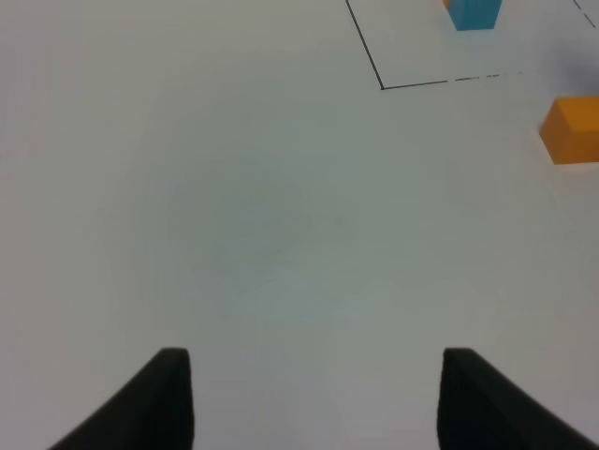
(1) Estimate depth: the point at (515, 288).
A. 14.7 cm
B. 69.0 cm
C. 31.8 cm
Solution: C
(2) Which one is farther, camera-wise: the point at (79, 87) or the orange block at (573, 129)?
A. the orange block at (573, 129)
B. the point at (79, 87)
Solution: B
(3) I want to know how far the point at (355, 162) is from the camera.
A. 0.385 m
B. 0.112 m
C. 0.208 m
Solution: A
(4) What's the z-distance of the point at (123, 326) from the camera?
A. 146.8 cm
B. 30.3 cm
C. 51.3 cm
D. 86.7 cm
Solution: B
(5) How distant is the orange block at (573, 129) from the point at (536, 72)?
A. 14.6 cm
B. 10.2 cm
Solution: B
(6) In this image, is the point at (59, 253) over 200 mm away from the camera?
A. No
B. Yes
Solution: B
